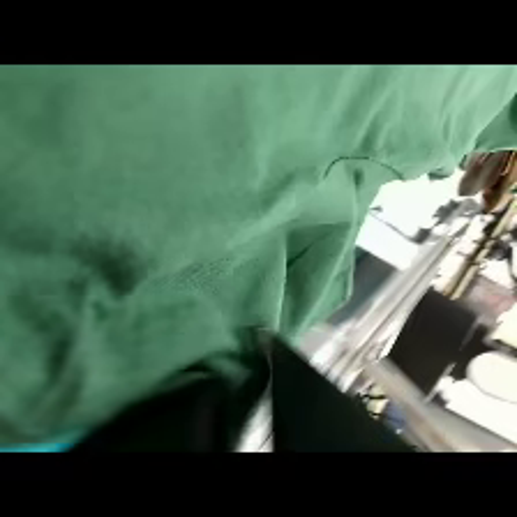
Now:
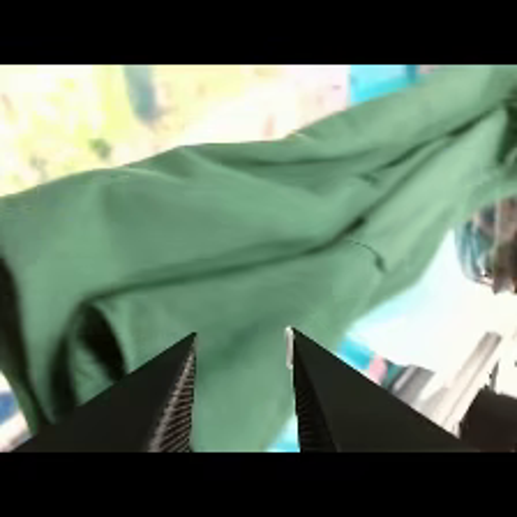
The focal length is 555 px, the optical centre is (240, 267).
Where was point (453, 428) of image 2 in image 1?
[400, 318]
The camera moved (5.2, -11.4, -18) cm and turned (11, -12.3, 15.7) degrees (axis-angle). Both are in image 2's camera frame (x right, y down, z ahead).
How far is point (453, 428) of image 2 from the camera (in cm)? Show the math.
Same point in image 1: (400, 318)
Lens distortion: small
Without the rotation = (400, 318) rotated by (-11, 12.3, -15.7) degrees = (571, 368)
Disparity in x = 571 − 453 = 118 px
Pixels from centre = 571 − 240 = 331 px
Depth = (focal length × move right − pixels from centre × move ahead) / disparity = (555 × 5.2 − 331 × (-18)) / 118 = (2886 − (-5958)) / 118 = 8844 / 118 = 74.9 cm
